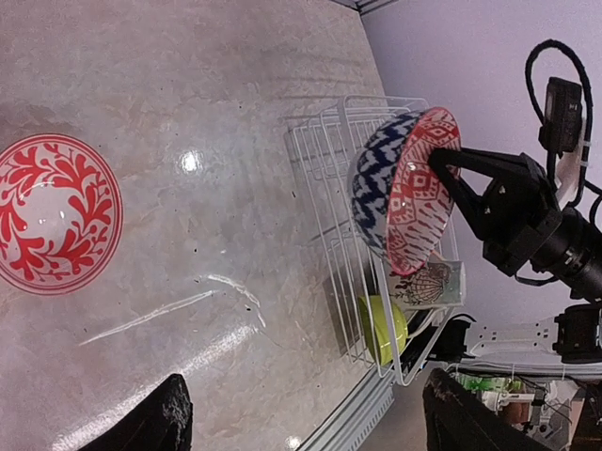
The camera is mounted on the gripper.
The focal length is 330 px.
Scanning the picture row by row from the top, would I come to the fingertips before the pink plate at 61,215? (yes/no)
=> No
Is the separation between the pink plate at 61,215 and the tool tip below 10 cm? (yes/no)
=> No
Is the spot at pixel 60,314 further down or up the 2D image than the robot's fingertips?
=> Up
